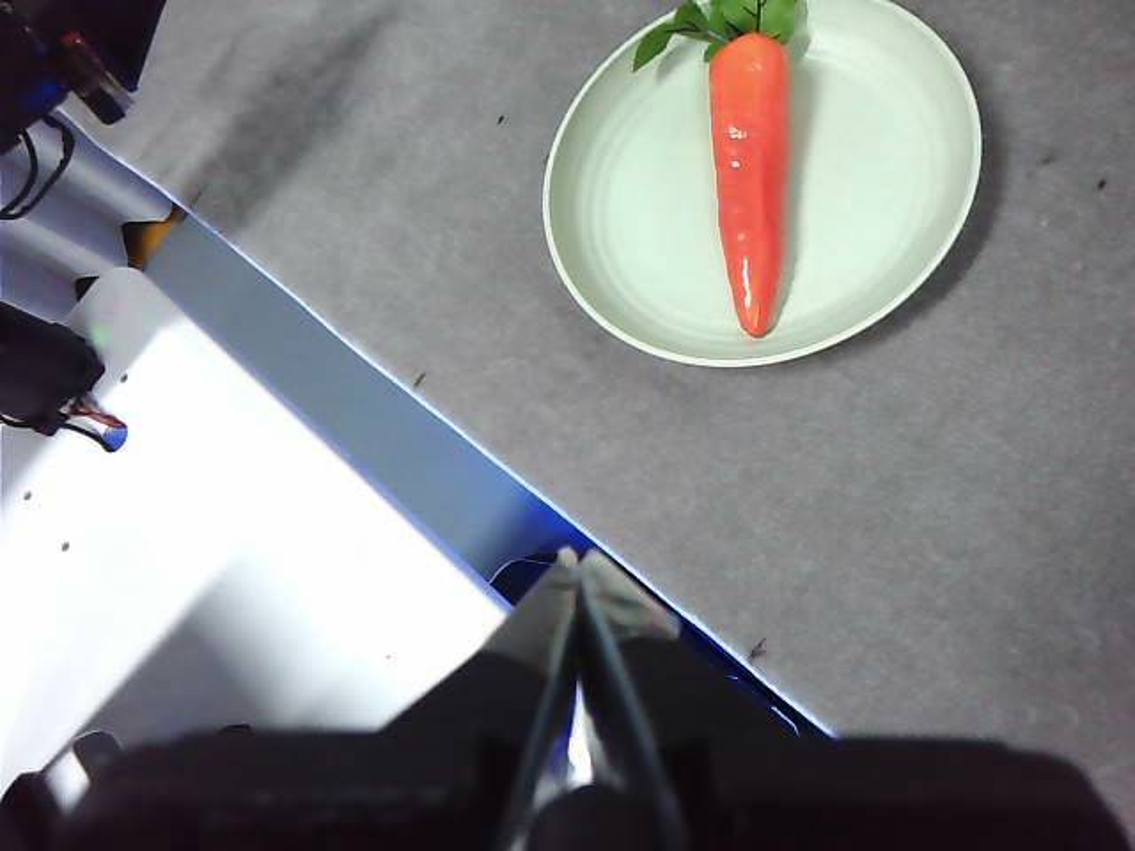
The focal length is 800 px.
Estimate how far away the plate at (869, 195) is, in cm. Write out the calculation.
Physical size ≈ 20.0 cm
Edges: (543, 207), (979, 163)
Size in the image = √((979 − 543)² + (207 − 163)²) = 438 px
Depth = focal length × physical size ÷ size in the image = 800 × 20.0 ÷ 438 = 36.5 cm
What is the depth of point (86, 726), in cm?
43.2
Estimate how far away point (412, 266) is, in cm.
44.8
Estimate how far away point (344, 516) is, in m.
0.416
